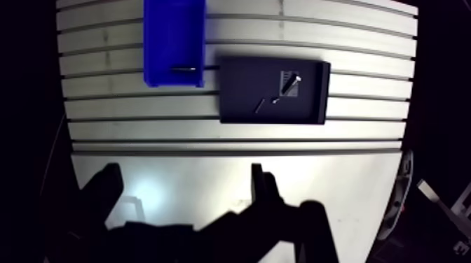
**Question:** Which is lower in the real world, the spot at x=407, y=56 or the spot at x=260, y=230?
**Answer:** spot at x=407, y=56

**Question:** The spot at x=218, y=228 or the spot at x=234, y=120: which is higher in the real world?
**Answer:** spot at x=218, y=228

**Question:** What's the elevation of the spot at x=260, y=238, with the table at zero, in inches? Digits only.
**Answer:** 16.9

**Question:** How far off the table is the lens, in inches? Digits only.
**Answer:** 20.4

